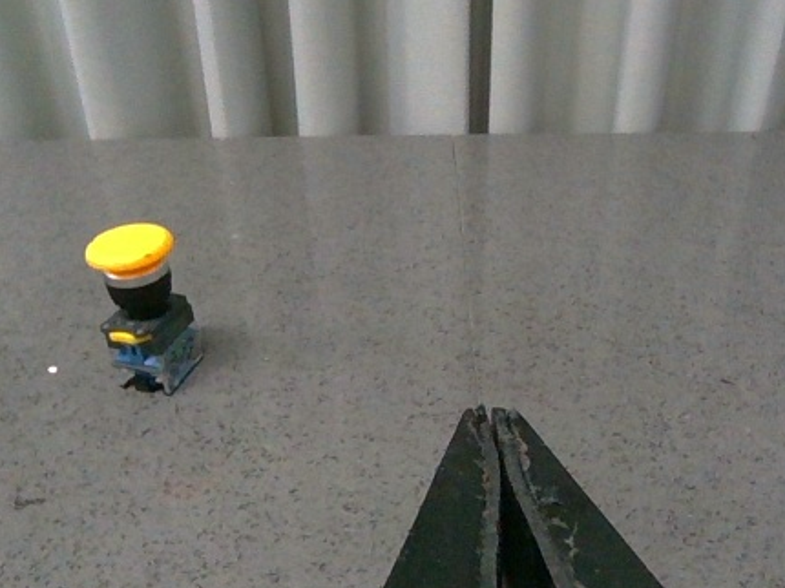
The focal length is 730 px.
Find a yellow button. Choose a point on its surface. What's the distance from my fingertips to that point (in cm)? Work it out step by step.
Where the fingertips would meet: pixel (463, 431), depth ≈ 10.0 cm
Yellow button: pixel (132, 249), depth ≈ 32.3 cm
Ahead = object depth - fingertip depth = 32.3 - 10.0 = 22.3 cm
Right of the fingertips ≈ -13.0 cm
Down from the fingertips ≈ -3.1 cm
Distance = sqrt(ahead^2 + right^2 + down^2) = sqrt(22.3^2 + (-13.0)^2 + (-3.1)^2) = 26.0 cm
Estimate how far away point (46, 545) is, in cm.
27.9
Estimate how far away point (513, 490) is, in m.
0.079
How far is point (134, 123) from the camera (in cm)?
69.3
